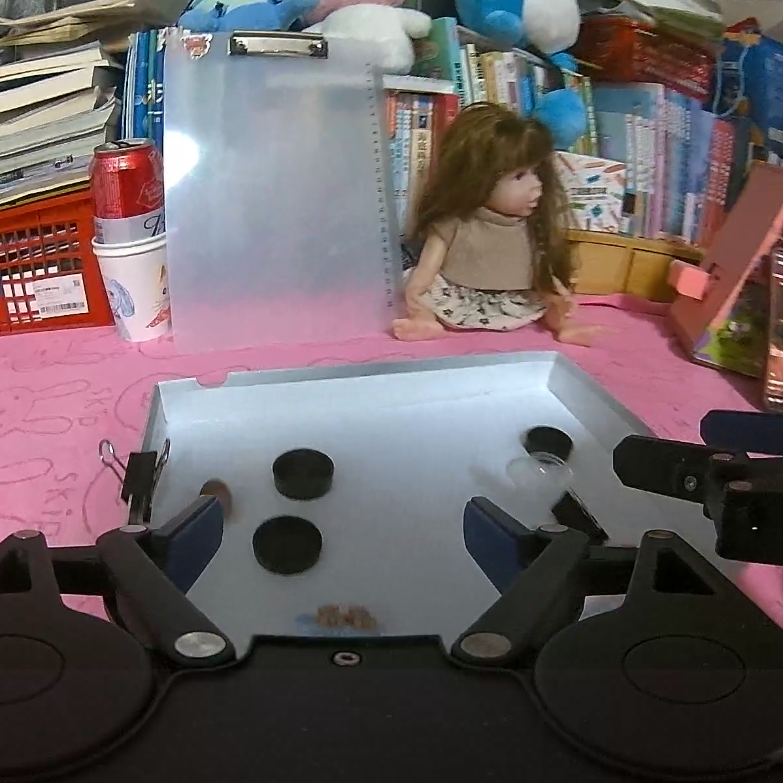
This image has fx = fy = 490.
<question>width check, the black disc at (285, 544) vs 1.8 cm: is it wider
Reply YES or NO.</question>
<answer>YES</answer>
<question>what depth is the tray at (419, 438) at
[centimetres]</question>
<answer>around 31.5 cm</answer>
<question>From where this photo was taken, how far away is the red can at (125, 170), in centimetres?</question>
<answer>around 34.8 cm</answer>
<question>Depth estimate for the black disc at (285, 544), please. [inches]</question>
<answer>around 9.0 in</answer>
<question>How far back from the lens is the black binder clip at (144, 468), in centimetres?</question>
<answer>around 23.1 cm</answer>
